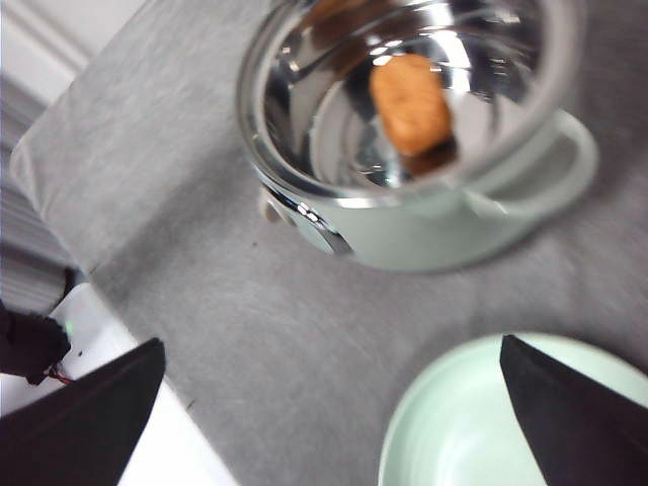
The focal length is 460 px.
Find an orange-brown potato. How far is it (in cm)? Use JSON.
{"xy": [406, 88], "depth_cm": 33.8}
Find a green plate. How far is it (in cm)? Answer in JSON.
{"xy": [453, 432], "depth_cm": 31.9}
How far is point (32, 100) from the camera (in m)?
1.301
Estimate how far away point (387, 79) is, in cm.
35.1
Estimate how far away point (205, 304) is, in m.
0.455
